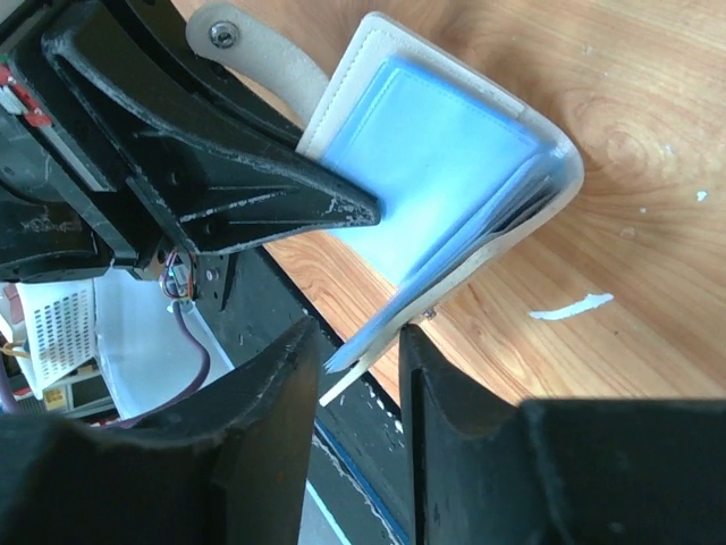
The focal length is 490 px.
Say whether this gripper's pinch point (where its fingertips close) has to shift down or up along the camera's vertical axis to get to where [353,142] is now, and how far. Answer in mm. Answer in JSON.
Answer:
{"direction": "up", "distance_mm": 64}

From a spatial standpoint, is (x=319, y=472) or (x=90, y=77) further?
(x=319, y=472)

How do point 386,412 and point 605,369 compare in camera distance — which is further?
point 386,412

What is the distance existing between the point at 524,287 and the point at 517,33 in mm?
92

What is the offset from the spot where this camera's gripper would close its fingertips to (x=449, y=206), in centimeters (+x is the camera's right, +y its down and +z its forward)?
(3.3, -4.2, 2.9)

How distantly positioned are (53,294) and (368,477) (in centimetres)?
62.3

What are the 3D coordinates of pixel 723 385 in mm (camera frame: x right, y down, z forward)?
(107, 34, 140)

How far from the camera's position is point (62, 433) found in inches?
1.35

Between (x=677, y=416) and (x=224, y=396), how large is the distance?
72 millimetres

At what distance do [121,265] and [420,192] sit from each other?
12.3 cm

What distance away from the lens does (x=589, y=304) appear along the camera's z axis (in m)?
0.167

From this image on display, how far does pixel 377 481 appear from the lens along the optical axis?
11.46 inches

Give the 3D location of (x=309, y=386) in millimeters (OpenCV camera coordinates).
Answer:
(-14, 29, 126)

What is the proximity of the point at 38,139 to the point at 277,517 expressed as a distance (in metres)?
0.135

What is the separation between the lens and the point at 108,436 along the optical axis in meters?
0.040

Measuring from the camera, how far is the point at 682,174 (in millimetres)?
138

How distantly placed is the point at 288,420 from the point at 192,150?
122mm

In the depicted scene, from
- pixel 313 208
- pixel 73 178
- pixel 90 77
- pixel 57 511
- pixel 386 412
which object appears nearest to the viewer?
pixel 57 511

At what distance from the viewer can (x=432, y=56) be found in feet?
0.479

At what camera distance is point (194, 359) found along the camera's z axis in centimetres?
48.1

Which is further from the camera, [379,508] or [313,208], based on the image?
[379,508]

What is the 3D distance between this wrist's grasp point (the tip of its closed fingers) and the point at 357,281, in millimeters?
117

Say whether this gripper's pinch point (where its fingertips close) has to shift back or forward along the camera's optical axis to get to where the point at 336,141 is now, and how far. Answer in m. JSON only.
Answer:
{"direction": "forward", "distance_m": 0.028}

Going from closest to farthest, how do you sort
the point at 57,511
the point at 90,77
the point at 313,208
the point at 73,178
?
the point at 57,511, the point at 90,77, the point at 73,178, the point at 313,208

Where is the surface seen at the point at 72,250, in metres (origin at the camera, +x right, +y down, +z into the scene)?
(-0.202, -0.015, 0.342)

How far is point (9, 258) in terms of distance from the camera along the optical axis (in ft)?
1.056

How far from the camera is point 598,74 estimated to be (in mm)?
149
